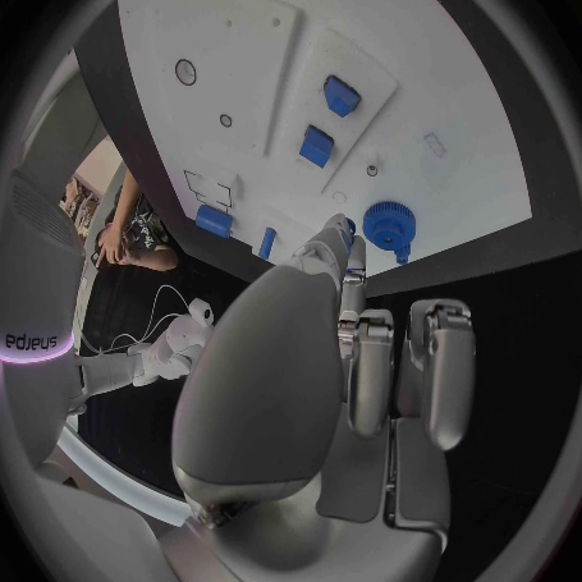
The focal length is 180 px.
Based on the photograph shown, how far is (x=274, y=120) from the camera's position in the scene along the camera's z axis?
0.121 meters

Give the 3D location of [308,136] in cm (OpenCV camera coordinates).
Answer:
(1.3, -9.2, 11.0)

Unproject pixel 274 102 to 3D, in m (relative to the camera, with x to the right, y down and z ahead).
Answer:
(-0.014, -0.115, 0.104)

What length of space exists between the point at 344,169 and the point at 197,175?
17.1 centimetres

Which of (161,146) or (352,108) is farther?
(161,146)

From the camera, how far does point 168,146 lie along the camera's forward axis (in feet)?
0.538

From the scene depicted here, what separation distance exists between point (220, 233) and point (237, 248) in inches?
6.16

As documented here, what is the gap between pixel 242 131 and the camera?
13.1 cm

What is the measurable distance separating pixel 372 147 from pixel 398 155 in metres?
0.022

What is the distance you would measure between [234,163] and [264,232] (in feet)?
0.400

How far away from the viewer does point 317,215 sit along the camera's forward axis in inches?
8.57

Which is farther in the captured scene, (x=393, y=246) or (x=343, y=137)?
(x=393, y=246)

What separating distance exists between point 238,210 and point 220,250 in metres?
0.260

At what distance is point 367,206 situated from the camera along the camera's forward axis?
172 millimetres

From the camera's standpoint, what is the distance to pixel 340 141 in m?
0.114

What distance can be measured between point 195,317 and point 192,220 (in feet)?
0.608

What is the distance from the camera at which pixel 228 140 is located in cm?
14.2

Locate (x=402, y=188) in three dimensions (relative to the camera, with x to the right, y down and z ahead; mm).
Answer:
(104, -78, 134)

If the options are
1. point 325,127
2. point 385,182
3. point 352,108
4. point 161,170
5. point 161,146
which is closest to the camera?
point 352,108

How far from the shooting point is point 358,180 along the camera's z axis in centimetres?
14.9

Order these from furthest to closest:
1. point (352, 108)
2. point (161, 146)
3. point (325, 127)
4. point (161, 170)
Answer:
point (161, 170), point (161, 146), point (325, 127), point (352, 108)

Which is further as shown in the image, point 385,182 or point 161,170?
point 161,170

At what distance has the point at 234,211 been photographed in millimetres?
275
